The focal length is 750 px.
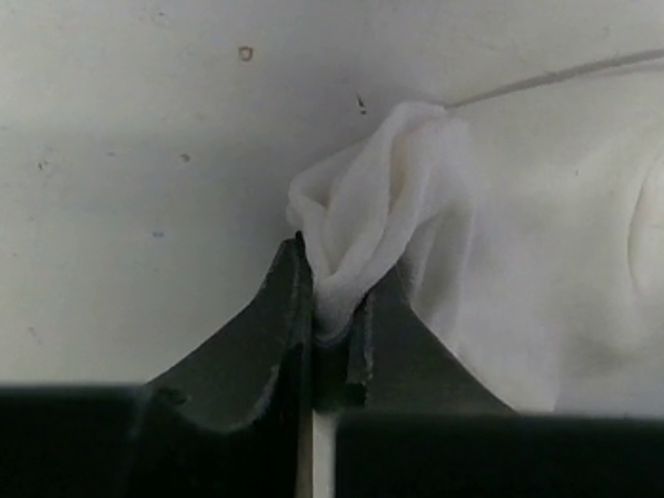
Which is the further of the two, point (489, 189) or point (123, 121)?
point (489, 189)

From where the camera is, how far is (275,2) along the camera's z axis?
0.13m

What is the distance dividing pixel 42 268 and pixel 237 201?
3.9cm

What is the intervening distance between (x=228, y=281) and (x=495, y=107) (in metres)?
0.07

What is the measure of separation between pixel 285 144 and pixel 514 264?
68 mm

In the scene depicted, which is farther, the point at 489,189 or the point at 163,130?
the point at 489,189

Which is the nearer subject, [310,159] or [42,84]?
[42,84]

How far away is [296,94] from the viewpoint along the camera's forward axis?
0.462ft

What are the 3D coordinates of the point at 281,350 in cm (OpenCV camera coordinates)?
(-0.6, 1.2, 9.2)

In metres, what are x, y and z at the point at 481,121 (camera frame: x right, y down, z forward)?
(0.032, -0.027, 0.155)

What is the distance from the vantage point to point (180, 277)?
15.6 cm

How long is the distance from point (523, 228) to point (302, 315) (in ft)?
0.28

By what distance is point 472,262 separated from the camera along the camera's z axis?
174mm

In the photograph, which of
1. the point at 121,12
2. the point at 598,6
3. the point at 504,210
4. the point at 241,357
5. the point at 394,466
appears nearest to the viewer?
the point at 394,466

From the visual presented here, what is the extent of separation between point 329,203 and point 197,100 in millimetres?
32

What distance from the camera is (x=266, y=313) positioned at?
4.16 inches

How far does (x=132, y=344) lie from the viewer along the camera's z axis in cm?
16.2

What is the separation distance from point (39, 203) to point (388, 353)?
79 millimetres

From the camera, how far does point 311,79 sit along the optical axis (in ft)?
0.46

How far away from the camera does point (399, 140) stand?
148mm

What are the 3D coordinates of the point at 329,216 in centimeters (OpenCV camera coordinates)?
(0.0, -0.6, 14.5)

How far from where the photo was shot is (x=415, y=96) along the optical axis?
149 mm

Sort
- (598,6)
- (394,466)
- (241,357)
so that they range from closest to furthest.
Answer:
(394,466)
(241,357)
(598,6)
